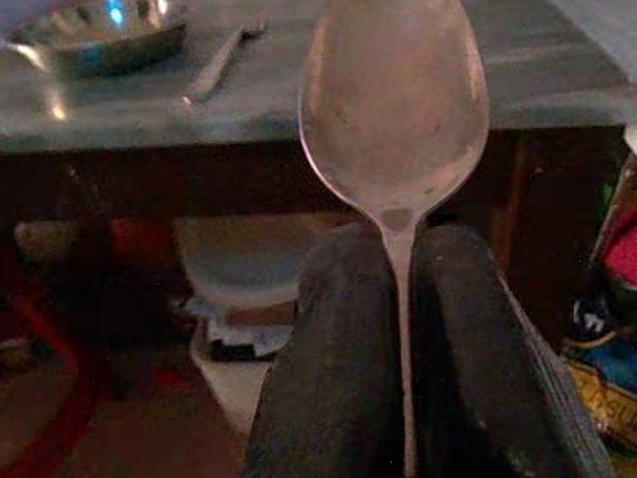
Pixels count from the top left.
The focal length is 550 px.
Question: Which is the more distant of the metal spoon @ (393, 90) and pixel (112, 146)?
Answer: Pixel (112, 146)

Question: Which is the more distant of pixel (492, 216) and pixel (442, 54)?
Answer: Pixel (492, 216)

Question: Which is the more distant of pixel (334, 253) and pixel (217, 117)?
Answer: Pixel (217, 117)

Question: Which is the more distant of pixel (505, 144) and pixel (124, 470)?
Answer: Pixel (124, 470)

